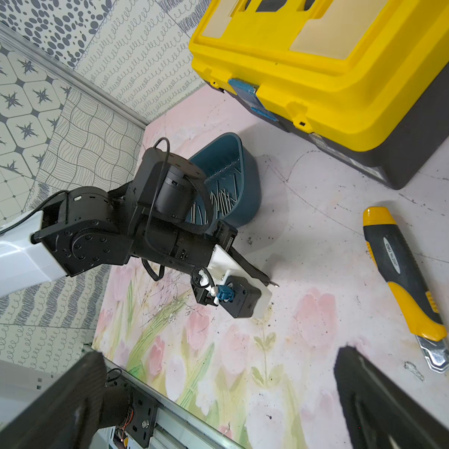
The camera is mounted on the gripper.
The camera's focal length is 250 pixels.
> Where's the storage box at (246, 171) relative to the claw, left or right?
right
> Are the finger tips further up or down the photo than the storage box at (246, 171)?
down
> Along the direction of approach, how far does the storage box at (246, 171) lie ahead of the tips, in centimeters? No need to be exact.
33 centimeters
